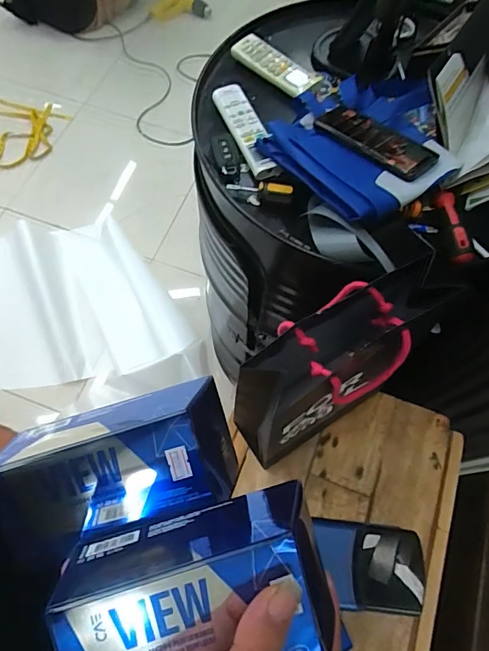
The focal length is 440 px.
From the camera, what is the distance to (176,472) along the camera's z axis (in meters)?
0.266

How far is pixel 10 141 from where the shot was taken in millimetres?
1839

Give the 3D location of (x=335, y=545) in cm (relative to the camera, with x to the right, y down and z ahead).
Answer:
(10.7, 26.0, 51.9)

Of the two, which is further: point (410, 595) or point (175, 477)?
point (410, 595)

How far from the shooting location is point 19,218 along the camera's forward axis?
1646 millimetres

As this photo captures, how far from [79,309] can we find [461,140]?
1.444m

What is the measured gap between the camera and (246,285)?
73.9cm

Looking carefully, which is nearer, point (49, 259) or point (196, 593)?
point (196, 593)

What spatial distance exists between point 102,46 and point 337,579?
2.387m

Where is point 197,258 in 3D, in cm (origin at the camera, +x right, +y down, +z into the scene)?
(-17.0, -24.3, 159.5)

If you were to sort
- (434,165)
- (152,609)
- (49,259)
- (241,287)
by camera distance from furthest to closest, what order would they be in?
(49,259)
(241,287)
(434,165)
(152,609)

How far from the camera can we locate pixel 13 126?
187.9cm

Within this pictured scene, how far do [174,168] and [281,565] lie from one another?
1.779 meters

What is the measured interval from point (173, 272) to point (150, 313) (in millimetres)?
191

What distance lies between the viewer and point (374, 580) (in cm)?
51.5

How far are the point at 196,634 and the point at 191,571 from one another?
0.031 metres

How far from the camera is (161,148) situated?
1837mm

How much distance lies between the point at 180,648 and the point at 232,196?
0.546 m

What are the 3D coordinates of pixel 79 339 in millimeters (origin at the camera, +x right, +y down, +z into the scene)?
(-646, 54, 1717)

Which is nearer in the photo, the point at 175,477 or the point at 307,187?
the point at 175,477

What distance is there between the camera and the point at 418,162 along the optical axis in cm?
58.2

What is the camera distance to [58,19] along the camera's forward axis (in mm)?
2111

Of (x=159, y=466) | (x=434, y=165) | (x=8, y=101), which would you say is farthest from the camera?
(x=8, y=101)
